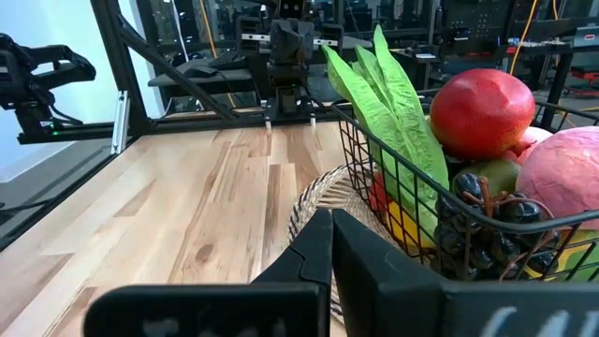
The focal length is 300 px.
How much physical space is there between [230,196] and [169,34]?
3672mm

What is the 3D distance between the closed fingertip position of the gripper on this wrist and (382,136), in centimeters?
19.7

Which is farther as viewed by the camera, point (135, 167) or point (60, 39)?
point (60, 39)

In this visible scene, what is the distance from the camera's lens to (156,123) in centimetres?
72.2

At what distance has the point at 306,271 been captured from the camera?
2.45 inches

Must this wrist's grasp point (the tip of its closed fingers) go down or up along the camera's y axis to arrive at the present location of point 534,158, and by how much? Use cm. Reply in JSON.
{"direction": "up", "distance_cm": 2.5}

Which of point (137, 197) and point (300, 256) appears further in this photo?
point (137, 197)

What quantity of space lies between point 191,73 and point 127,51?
1.250ft

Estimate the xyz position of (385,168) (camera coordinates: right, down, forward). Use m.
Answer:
(0.076, 0.000, 0.289)

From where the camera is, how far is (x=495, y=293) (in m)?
0.04

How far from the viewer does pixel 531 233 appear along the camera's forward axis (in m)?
0.17

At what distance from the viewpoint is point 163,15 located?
334.6cm

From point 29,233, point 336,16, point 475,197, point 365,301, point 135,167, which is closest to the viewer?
point 365,301

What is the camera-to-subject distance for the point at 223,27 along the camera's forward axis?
3440 millimetres

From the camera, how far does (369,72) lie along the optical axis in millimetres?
372

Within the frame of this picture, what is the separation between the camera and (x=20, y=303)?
11.15 inches

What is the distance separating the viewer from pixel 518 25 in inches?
84.06

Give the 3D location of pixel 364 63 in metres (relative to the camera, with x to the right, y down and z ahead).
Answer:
(0.076, -0.135, 0.387)

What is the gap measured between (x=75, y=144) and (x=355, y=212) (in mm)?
671

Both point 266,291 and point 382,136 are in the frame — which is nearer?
point 266,291

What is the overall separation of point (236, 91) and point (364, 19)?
2.89m

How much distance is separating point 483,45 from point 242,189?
2306 mm

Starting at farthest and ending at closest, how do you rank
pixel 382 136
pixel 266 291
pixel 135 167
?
pixel 135 167 > pixel 382 136 > pixel 266 291

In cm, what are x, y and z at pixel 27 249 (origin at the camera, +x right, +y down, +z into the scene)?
(-32.6, 9.5, 35.2)

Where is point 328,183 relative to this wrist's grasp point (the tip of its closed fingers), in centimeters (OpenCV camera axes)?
(2.3, 0.3, 34.4)

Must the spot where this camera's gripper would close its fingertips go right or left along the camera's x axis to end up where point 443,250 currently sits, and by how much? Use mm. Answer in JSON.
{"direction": "right", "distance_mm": 88}

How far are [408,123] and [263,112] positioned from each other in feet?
1.65
